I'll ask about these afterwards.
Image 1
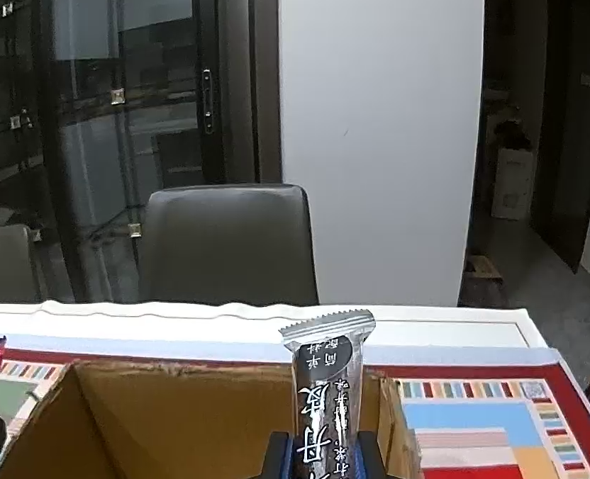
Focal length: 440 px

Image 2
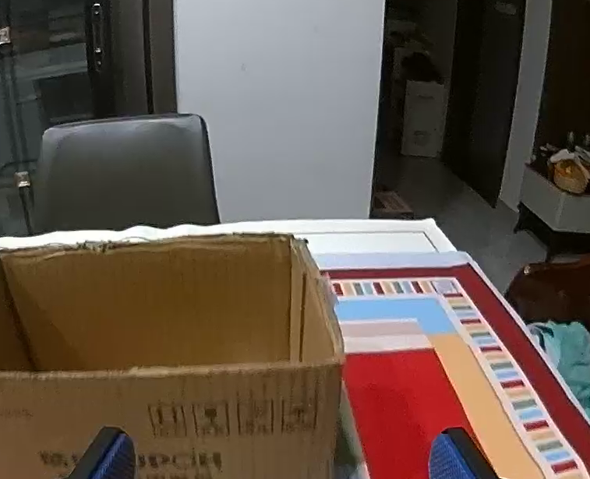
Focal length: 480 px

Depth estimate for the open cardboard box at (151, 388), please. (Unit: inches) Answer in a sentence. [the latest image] The distance between the lens and the open cardboard box at (151, 388) is 8.0 inches.
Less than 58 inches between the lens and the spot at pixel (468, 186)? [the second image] No
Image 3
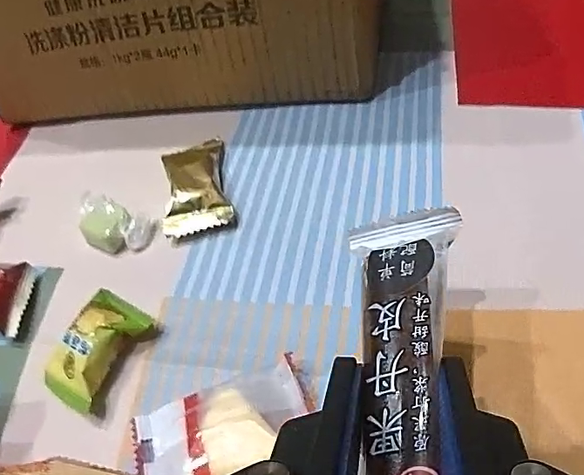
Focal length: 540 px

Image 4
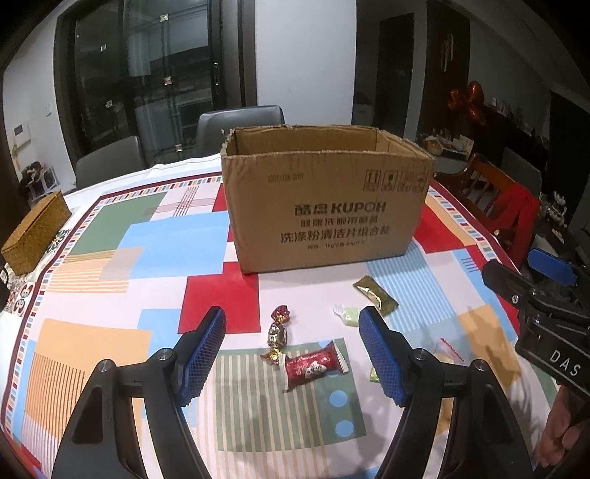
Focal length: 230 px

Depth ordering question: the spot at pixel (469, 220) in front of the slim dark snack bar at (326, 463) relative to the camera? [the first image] No
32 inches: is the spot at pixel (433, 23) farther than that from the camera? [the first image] Yes
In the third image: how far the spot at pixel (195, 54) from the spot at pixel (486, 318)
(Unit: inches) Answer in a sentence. A string stretched from the spot at pixel (195, 54) to the spot at pixel (486, 318) would measure 6.9 inches.
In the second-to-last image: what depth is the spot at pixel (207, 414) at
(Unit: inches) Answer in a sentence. The depth of the spot at pixel (207, 414) is 6.2 inches.
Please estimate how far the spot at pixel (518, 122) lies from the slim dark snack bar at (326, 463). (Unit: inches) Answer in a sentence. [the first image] Going straight from the spot at pixel (518, 122) to the slim dark snack bar at (326, 463) covers 148.7 inches.
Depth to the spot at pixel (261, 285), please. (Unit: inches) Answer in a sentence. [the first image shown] The spot at pixel (261, 285) is at a depth of 35.1 inches.
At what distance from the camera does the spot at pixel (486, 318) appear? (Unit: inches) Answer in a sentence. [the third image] The spot at pixel (486, 318) appears at a camera distance of 6.7 inches.
